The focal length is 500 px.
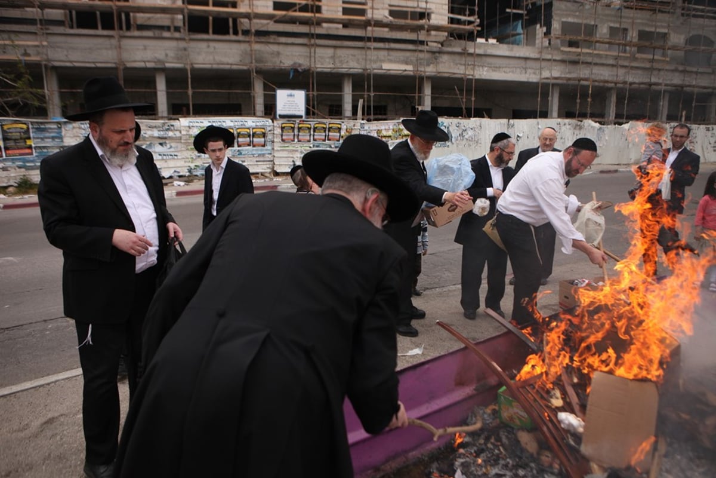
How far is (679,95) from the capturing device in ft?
103

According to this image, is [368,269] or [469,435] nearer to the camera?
[368,269]

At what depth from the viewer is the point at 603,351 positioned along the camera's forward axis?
11.5ft

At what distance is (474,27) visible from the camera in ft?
77.3

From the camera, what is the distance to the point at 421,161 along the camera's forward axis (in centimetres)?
503

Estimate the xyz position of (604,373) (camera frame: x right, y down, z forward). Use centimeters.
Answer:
(138, 75, 279)

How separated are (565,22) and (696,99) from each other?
10.6m

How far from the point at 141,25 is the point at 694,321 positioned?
82.3ft

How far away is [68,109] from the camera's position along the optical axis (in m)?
23.2

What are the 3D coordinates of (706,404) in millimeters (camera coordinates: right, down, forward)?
(2224, 1054, 3186)

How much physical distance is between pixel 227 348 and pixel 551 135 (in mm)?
6286

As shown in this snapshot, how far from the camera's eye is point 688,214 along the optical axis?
11.1m

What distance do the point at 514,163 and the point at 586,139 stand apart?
62.3ft

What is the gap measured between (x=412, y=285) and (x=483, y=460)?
106 inches

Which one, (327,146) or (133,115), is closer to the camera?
(133,115)

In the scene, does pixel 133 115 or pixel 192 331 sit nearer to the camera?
pixel 192 331

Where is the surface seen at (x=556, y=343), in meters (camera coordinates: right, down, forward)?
(1.39, 0.73, 3.49)

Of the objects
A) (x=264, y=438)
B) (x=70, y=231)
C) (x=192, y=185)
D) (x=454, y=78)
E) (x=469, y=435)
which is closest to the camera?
(x=264, y=438)

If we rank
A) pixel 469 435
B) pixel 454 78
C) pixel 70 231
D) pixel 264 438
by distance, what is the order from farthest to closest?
pixel 454 78, pixel 469 435, pixel 70 231, pixel 264 438

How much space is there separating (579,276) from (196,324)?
21.1 ft

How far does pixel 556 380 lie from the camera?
3299mm

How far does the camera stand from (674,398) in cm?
330

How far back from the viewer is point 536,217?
4.61m
